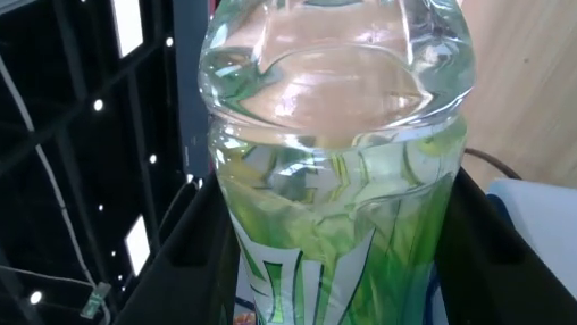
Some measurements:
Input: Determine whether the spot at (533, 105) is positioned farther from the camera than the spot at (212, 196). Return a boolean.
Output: True
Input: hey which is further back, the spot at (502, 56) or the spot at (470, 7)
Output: I'd go with the spot at (470, 7).
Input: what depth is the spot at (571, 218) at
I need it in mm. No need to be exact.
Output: Roughly 118 mm.
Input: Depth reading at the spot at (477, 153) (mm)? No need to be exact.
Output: The camera is 309 mm from the spot at (477, 153).
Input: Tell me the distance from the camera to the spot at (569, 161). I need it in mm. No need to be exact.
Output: Approximately 202 mm.
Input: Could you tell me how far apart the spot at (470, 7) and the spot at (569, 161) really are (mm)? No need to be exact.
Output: Best guess: 275 mm.
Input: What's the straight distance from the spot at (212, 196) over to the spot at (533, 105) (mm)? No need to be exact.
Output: roughly 246 mm
